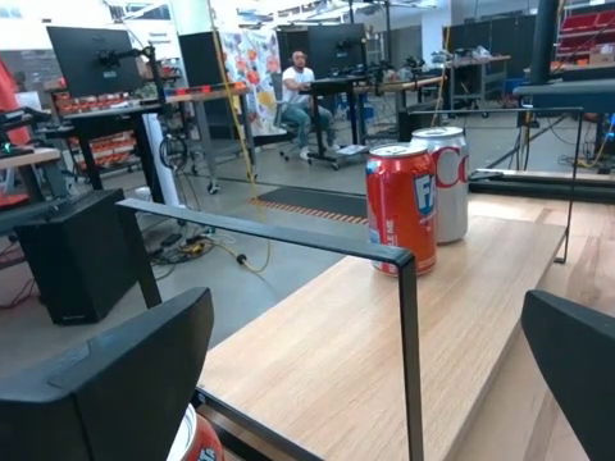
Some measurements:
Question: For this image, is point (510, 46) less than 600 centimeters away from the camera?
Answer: yes

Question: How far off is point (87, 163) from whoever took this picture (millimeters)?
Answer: Depth: 3058 millimeters.

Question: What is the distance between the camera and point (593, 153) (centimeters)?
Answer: Somewhere near 339.4 centimeters.

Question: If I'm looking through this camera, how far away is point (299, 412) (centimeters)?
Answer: That's 25.3 centimeters.

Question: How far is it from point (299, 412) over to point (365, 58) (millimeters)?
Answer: About 4551 millimeters.

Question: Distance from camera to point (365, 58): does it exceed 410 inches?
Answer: no

